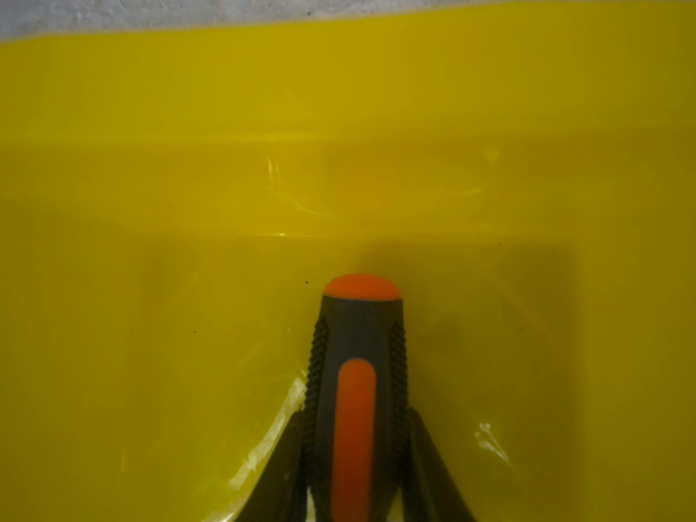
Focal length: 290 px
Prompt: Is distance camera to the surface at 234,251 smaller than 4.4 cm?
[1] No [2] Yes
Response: [1]

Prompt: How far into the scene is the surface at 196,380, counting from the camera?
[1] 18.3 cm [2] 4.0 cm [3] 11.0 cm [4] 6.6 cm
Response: [3]

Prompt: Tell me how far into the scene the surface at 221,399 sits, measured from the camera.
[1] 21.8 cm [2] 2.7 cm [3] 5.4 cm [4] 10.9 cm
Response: [4]

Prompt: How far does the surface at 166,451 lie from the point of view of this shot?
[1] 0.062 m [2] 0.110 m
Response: [2]

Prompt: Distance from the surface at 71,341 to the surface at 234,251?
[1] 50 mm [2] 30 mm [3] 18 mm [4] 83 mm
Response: [1]

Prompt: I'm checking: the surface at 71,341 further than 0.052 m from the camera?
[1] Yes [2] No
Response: [1]

